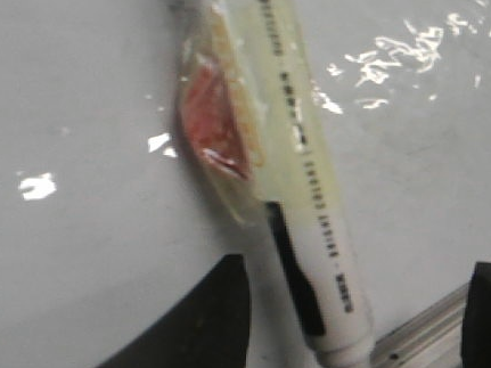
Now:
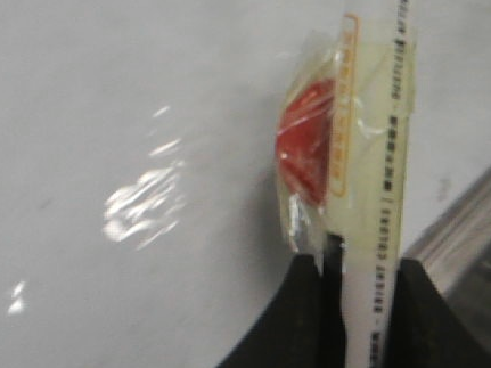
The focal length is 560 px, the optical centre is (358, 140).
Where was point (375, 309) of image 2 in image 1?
moved
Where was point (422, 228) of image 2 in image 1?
out of view
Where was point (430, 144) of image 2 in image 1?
out of view
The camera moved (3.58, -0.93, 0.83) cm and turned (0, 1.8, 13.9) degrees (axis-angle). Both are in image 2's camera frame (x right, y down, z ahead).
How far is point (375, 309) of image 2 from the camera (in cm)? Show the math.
Same point in image 1: it moved, so can't triangulate
Depth by eye ≈ 10.6 cm
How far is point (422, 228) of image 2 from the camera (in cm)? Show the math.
Same point in image 1: out of view, so can't triangulate
Depth by eye ≈ 18.1 cm
